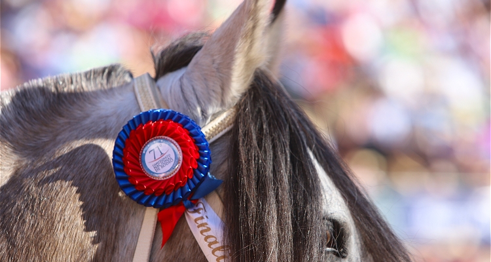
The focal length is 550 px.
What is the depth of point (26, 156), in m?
0.689
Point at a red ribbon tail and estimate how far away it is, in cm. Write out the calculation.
Position in the image: (169, 221)
Opposite edges: (160, 247), (181, 203)
Apparent span = sqrt((181 - 160)^2 + (247 - 203)^2) = 49 px
Physical span ≈ 5.9 cm
Distance = focal length * physical span / apparent span = 550 * 5.9 / 49 = 66.2 cm
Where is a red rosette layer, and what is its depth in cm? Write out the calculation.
Position in the image: (139, 144)
Opposite edges: (132, 183), (186, 129)
Apparent span = sqrt((186 - 132)^2 + (183 - 129)^2) = 76 px
Physical span ≈ 9.2 cm
Distance = focal length * physical span / apparent span = 550 * 9.2 / 76 = 66.6 cm
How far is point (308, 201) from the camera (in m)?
0.660
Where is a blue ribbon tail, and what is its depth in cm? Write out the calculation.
Position in the image: (206, 187)
Opposite edges: (191, 199), (216, 178)
Apparent span = sqrt((216 - 191)^2 + (199 - 178)^2) = 33 px
Physical span ≈ 3.9 cm
Distance = focal length * physical span / apparent span = 550 * 3.9 / 33 = 65.0 cm
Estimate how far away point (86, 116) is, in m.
0.728
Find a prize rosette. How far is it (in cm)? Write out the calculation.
Position in the image: (162, 159)
Opposite edges: (122, 130), (207, 193)
Apparent span = sqrt((207 - 122)^2 + (193 - 130)^2) = 106 px
Physical span ≈ 12.8 cm
Distance = focal length * physical span / apparent span = 550 * 12.8 / 106 = 66.4 cm
